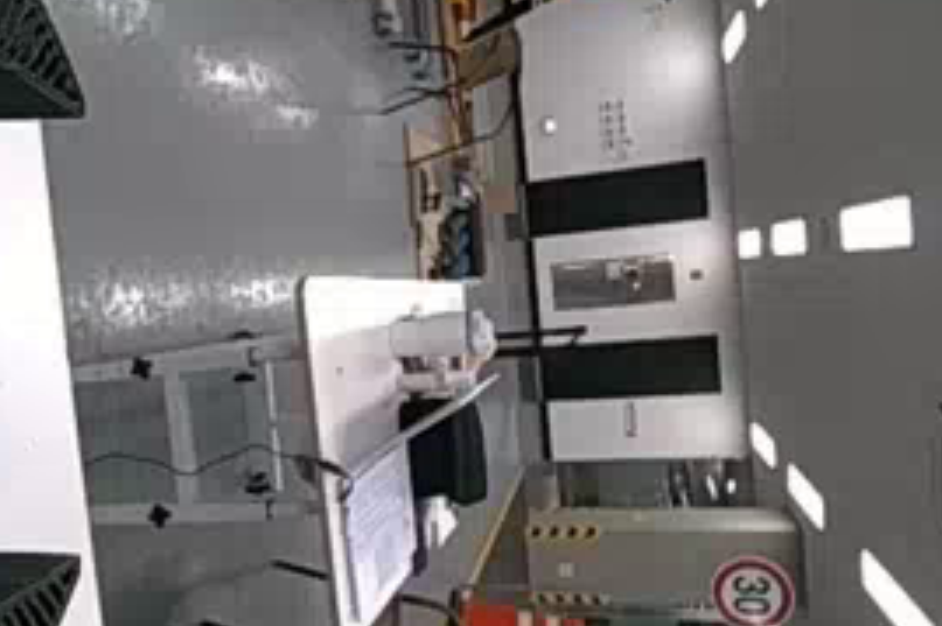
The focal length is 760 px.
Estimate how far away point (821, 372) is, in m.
5.97
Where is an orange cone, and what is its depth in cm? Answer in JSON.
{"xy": [499, 624], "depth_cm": 471.0}
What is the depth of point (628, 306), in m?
9.05
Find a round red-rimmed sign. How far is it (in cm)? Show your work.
Position in the image: (751, 582)
Endpoints: (712, 594), (793, 594)
Apparent size = 793 − 712 = 81 px
Actual size ≈ 45.1 cm
Distance = focal length × actual size / apparent size = 760 × 45.1 / 81 = 423.2 cm
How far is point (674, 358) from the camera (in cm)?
893.4
